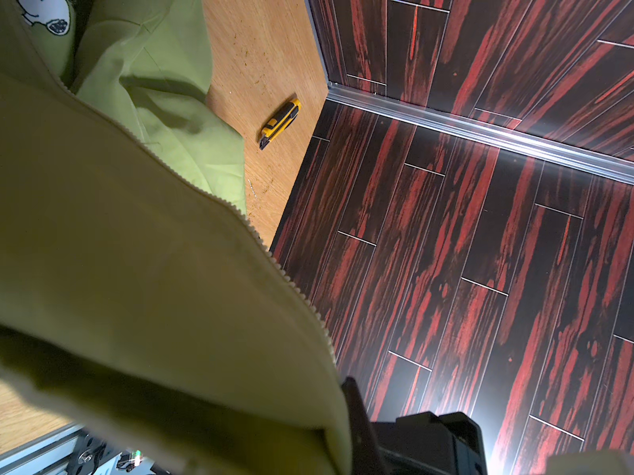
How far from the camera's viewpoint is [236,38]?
0.39m

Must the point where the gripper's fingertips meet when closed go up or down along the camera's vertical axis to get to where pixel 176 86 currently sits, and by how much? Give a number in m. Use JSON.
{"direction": "up", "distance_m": 0.210}

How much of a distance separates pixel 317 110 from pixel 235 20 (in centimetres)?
35.7

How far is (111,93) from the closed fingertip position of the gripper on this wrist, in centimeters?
25.0

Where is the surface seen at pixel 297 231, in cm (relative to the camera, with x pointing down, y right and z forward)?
(-1.5, -5.1, 75.7)

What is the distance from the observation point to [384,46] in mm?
572

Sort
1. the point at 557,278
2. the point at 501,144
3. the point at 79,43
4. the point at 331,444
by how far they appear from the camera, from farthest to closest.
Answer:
the point at 501,144
the point at 557,278
the point at 79,43
the point at 331,444

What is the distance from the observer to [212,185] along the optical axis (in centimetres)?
35.4

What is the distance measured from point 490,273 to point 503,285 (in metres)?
0.04

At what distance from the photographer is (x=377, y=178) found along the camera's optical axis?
729 mm

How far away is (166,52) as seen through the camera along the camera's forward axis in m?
0.29

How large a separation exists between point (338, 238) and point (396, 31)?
446mm

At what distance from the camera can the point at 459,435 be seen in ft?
0.45

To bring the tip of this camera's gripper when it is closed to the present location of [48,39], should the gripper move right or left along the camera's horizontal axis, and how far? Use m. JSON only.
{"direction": "left", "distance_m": 0.189}

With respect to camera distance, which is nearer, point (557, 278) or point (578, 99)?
point (578, 99)

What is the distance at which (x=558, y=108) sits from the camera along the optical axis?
0.52 m

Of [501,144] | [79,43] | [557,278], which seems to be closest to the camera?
[79,43]

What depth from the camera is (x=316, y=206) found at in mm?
756

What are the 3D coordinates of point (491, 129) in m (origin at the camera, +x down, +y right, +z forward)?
(-0.258, 0.447, 0.657)

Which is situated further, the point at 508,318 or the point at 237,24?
the point at 508,318

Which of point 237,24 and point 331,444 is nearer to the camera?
point 331,444

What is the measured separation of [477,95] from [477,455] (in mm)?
671

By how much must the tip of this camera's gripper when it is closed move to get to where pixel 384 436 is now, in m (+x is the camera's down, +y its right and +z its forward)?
(0.032, 0.025, 0.025)

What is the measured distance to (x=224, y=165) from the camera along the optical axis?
13.91 inches

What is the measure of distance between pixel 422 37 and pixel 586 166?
504 millimetres

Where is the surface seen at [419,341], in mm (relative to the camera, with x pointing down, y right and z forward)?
(241, 258, 643)

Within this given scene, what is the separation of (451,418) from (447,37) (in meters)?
0.58
